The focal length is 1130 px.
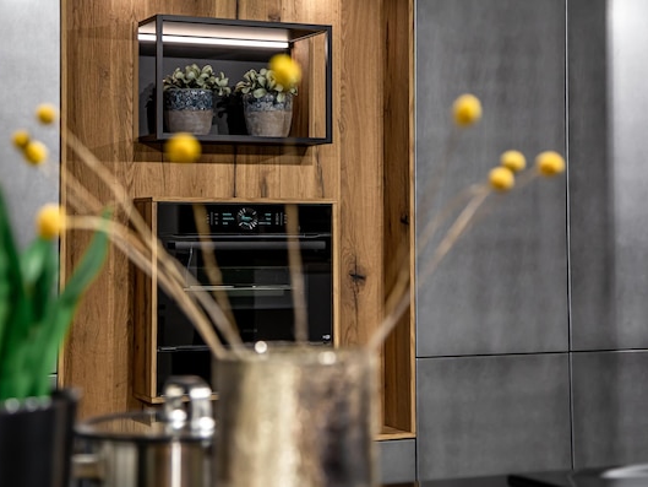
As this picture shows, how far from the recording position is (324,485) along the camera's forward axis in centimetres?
92

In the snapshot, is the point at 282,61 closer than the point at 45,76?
Yes

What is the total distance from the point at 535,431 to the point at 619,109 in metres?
1.15

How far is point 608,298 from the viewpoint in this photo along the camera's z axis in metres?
3.95

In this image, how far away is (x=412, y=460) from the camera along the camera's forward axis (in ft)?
12.1

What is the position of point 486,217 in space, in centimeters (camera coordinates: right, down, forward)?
(54, -8, 374)

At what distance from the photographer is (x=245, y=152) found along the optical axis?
12.3 ft

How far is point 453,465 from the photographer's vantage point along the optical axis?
375 centimetres

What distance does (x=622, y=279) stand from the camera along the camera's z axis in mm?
3985

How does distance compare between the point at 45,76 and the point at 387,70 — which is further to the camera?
the point at 387,70

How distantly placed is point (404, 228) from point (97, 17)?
47.0 inches

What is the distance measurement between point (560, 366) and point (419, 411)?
546mm

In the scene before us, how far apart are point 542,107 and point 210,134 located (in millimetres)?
1145

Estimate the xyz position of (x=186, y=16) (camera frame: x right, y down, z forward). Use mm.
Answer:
(-425, -702, 3513)

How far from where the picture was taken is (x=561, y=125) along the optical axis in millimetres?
3897

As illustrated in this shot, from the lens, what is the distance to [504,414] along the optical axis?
3.83 metres

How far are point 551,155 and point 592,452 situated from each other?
3173mm

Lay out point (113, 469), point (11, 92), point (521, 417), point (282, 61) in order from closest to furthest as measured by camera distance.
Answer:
point (282, 61), point (113, 469), point (11, 92), point (521, 417)

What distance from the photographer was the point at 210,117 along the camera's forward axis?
139 inches

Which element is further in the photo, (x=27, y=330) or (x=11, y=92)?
(x=11, y=92)

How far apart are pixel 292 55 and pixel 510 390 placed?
1.35 m

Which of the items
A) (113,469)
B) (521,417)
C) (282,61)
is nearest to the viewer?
(282,61)

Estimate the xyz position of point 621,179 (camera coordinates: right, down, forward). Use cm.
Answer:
(104, -22, 398)
